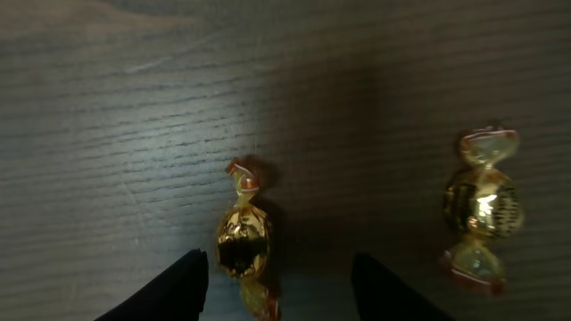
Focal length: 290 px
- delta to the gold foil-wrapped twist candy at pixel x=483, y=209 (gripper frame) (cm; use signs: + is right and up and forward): (6.6, 1.4, 0.6)
